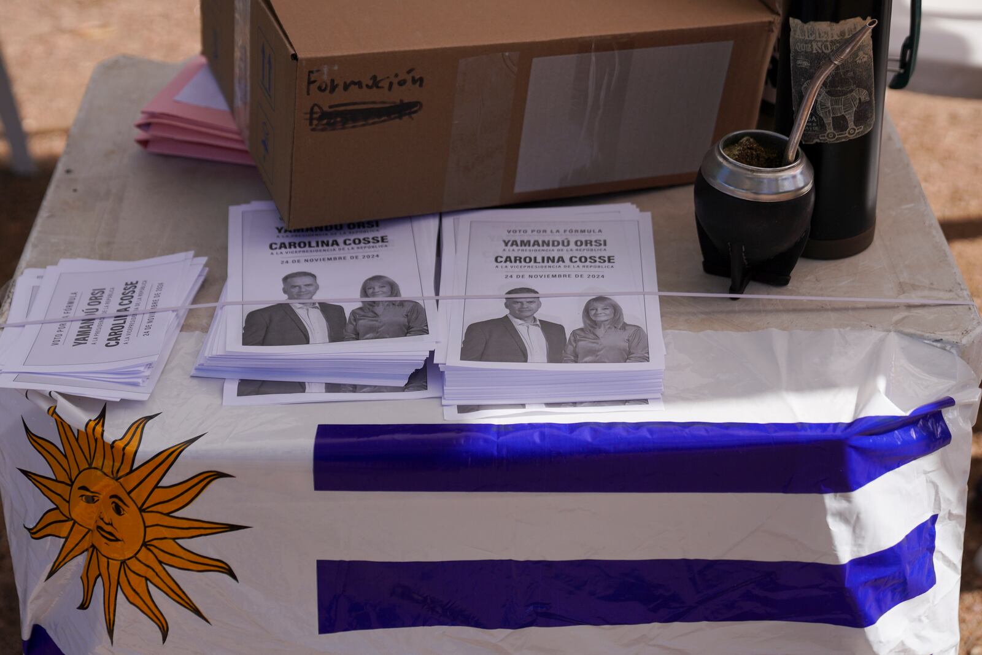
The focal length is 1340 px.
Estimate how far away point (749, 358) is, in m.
0.998
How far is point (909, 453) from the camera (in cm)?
96.5
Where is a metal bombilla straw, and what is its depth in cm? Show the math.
Location: (817, 85)
Opposite edges: (784, 158), (872, 19)
Apparent size = √((872 − 784)² + (158 − 19)²) = 165 px
Actual size ≈ 11.5 cm
Depth = focal length × actual size / apparent size = 1340 × 11.5 / 165 = 93.4 cm
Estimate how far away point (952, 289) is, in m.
1.048
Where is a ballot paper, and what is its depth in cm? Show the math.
Location: (324, 302)
Opposite edges: (214, 318), (434, 289)
Apparent size = √((434 − 214)² + (318 − 289)²) = 222 px
Actual size ≈ 16.8 cm
Depth = focal length × actual size / apparent size = 1340 × 16.8 / 222 = 101.4 cm
